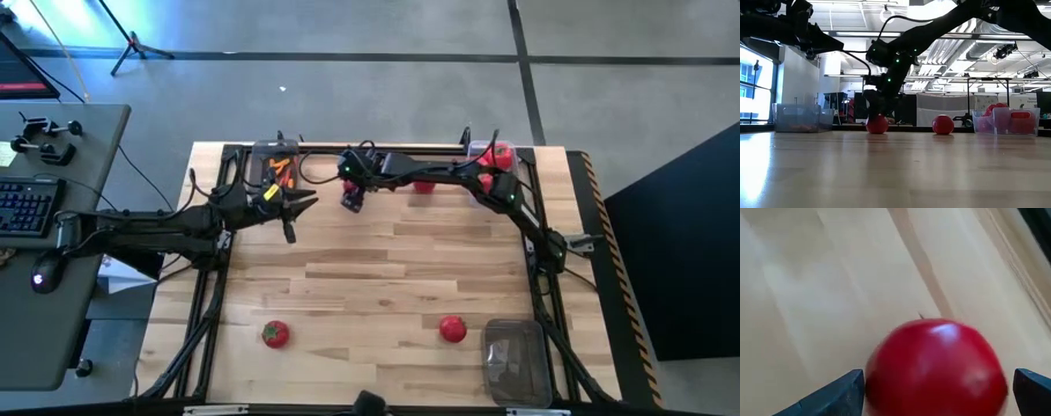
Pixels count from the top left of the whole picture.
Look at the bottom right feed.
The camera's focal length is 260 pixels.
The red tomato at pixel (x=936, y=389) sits 0.4 in from the gripper's fingertips.
